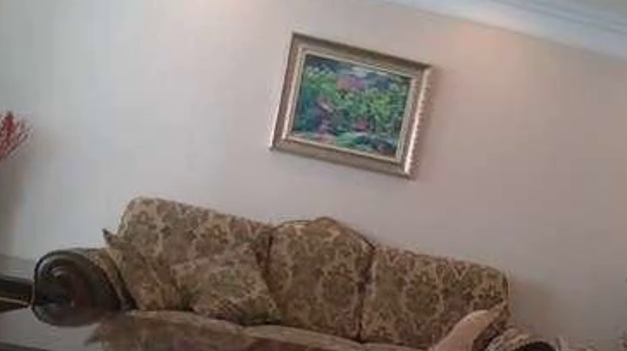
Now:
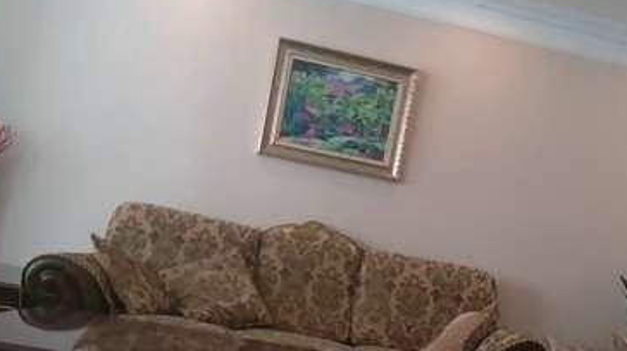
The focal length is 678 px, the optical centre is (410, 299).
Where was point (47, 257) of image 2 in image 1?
[59, 252]
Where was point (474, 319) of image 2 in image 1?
[484, 317]
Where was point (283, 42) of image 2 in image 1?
[296, 37]
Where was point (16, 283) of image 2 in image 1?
[29, 278]
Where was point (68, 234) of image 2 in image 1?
[81, 229]
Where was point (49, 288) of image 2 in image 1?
[61, 283]
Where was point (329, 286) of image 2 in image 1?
[340, 283]
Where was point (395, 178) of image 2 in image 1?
[407, 174]
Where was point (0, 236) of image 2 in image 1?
[15, 229]
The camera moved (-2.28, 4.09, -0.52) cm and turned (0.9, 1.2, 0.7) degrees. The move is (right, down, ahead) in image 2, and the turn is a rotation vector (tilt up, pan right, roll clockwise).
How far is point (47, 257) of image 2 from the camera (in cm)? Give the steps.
Match in image 1: (59, 252)
Lens distortion: small
Without the rotation = (59, 252) rotated by (-0.9, -1.2, -0.7) degrees = (41, 267)
Disparity in y = 267 - 257 = 10 px
Pixels from centre = 267 - 299 = -32 px
Depth = (focal length * move down - pixels from centre * move ahead) / disparity = (678 * 4.09 - (-32) * (-0.52)) / 10 = (2773.02 - 16.64) / 10 = 2756.38 / 10 = 275.6 cm
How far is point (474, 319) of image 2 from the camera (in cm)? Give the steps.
Match in image 1: (484, 317)
Lens distortion: small
Without the rotation = (484, 317) rotated by (-0.9, -1.2, -0.7) degrees = (470, 327)
Disparity in y = 327 - 319 = 8 px, too small to triangulate
Estimated depth: about 323.4 cm
